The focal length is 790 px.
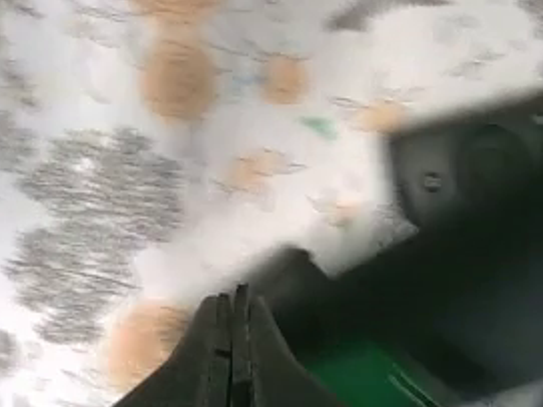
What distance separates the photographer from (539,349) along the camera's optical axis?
13.1cm

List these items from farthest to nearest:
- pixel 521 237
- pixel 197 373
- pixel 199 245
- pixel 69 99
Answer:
pixel 199 245, pixel 69 99, pixel 521 237, pixel 197 373

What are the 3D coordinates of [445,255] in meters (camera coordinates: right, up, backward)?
(0.028, -0.008, -0.129)

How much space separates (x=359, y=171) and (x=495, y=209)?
0.616 ft

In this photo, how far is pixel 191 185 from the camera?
29.7 centimetres

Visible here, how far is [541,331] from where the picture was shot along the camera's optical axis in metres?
0.129

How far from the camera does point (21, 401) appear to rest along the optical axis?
0.978 ft

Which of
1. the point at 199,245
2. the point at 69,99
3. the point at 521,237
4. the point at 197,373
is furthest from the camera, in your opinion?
the point at 199,245

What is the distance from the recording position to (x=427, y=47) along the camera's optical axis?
309mm

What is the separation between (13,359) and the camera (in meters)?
0.294

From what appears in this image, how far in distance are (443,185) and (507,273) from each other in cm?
18.5

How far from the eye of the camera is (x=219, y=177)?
0.299 m

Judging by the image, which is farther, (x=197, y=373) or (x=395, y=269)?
(x=395, y=269)

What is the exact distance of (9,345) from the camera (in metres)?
0.293

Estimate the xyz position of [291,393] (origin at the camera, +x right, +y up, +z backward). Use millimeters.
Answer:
(2, -23, -94)

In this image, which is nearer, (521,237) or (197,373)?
(197,373)

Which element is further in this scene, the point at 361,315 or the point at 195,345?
the point at 361,315

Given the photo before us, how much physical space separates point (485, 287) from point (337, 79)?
0.186 metres

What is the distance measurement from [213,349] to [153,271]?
194mm

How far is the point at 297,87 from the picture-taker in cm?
30.0

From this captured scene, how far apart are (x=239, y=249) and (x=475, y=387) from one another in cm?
17.5

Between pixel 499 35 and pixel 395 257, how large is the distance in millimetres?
205

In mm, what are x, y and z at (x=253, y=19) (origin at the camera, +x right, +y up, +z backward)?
(-7, 68, -291)
